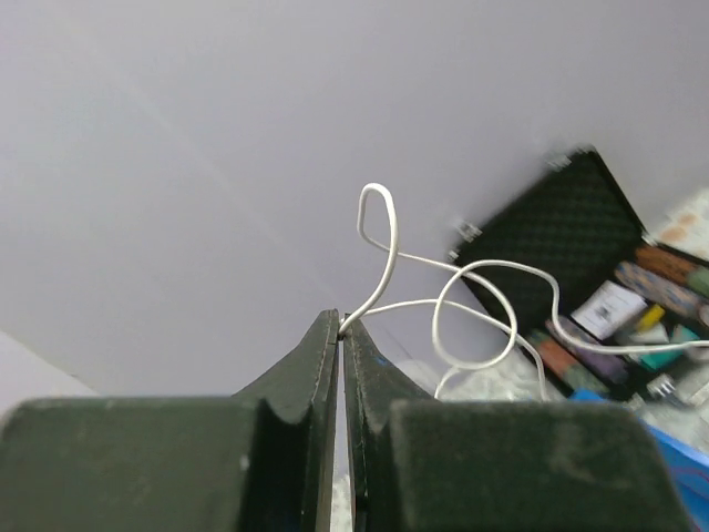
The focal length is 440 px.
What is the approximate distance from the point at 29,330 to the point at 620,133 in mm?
1011

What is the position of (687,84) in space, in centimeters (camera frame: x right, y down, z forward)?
(57.8, -31.3, 72.7)

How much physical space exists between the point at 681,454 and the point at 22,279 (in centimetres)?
85.7

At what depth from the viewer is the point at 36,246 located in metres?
0.614

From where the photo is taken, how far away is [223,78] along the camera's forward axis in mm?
592

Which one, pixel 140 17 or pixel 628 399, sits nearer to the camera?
pixel 140 17

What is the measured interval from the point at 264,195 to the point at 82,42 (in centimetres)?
29.6

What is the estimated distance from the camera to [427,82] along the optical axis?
0.651 m

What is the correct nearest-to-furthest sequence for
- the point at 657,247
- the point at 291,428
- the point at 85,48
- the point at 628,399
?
the point at 291,428 → the point at 85,48 → the point at 628,399 → the point at 657,247

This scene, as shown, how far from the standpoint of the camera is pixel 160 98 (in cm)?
58.4

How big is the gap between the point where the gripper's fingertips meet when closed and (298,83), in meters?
0.549

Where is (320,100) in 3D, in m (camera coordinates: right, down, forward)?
(-0.036, -0.246, 0.629)

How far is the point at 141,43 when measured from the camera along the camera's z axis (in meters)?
0.557

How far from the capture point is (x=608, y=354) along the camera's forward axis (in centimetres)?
64.8

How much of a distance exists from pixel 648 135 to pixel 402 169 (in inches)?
17.64

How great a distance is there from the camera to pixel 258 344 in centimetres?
74.1

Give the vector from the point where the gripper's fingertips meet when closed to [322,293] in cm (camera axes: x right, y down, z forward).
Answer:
(-3.7, 2.1, 58.6)

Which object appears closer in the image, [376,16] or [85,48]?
[85,48]

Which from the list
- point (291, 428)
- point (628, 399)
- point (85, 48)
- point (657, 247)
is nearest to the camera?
point (291, 428)

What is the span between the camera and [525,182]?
73.9cm

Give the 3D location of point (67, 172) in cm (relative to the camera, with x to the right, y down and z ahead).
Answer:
(-38.2, -13.4, 58.9)

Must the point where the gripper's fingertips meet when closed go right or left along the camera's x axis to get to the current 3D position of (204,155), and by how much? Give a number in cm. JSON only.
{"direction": "left", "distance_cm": 20.1}

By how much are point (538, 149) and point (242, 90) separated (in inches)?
19.12

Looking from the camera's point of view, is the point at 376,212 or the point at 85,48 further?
the point at 376,212

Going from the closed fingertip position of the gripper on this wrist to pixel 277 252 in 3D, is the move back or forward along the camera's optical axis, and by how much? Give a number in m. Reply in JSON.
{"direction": "forward", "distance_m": 0.545}

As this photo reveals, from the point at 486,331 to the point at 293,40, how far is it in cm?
60.1

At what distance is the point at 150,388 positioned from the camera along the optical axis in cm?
72.3
